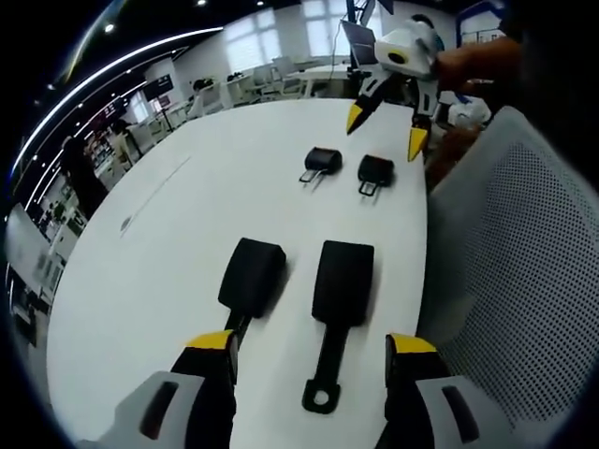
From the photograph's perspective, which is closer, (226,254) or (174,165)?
(226,254)

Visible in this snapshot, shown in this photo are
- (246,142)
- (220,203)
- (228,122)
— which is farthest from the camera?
(228,122)

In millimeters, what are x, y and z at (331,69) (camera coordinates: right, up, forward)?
(213, 1603, 1362)

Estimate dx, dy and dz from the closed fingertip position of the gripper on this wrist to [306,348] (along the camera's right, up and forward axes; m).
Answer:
(-0.006, -0.041, 0.048)

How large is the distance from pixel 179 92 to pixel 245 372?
4235 millimetres

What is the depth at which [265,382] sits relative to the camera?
5.78 inches

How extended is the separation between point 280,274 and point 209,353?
5.38 inches

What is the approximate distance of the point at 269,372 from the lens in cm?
15.2

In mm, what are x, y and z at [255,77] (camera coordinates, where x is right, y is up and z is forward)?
(-974, 2929, 2606)

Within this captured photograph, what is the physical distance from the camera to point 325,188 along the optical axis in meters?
0.280

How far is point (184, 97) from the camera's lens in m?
2.453

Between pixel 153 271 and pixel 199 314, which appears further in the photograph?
pixel 153 271

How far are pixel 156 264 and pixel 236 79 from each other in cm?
382.5

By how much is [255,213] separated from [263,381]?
21.0 cm

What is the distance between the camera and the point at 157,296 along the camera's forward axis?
0.211 meters

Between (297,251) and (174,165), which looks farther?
(174,165)

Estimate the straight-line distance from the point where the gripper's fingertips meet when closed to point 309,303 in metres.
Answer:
0.073

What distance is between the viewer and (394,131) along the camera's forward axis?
0.374 meters

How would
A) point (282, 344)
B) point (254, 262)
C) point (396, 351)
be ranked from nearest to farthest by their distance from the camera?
point (396, 351), point (282, 344), point (254, 262)

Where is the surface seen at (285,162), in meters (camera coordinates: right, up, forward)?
(-0.041, 0.138, 0.335)

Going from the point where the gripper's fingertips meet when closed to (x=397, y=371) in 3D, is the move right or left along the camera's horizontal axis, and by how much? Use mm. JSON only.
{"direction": "right", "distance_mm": 36}

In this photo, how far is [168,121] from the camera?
2.016 metres

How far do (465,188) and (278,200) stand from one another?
0.256 m

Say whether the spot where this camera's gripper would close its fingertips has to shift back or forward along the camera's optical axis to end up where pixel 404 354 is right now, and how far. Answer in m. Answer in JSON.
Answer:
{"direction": "back", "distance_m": 0.038}

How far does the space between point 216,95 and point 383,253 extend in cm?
279.6

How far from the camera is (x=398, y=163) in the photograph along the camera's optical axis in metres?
0.299

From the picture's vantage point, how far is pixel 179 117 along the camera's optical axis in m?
2.146
